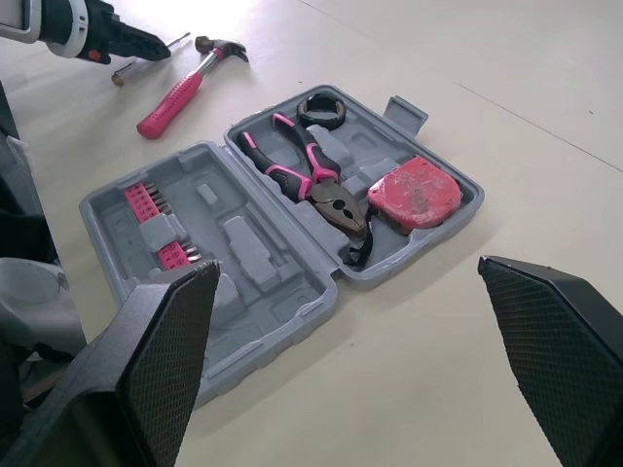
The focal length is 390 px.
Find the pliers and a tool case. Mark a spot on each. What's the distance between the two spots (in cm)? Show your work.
Pliers: at (334, 201), depth: about 28.1 cm
Tool case: at (277, 250), depth: about 26.4 cm
Difference across the image: about 5.3 cm
Depth difference = 28.1 - 26.4 = 1.7 cm
Straight-line distance = sqrt(difference across the image^2 + depth difference^2) = sqrt(5.3^2 + 1.7^2) = 5.6 cm
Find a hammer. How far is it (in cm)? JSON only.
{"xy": [154, 124], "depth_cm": 37.5}
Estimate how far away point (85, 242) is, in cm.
30.1
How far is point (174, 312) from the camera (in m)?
0.073
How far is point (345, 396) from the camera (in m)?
0.212
